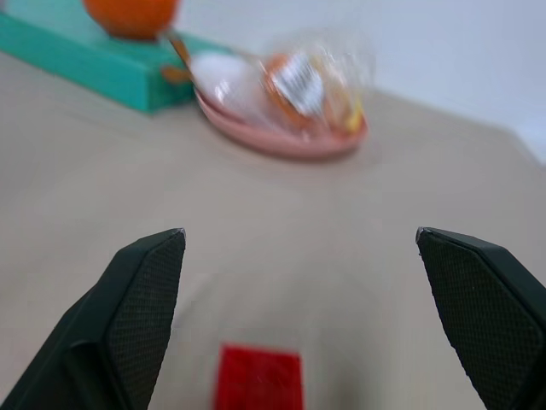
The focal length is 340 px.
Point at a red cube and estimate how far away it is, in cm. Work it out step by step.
Pixel: (258, 380)
Edges: (217, 377), (301, 377)
Size in the image = 301 - 217 = 84 px
Real size ≈ 3.0 cm
Depth = focal length * real size / size in the image = 340 * 3.0 / 84 = 12.1 cm
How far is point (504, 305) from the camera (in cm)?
6.5
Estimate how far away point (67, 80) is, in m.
0.353
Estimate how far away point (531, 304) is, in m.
0.061
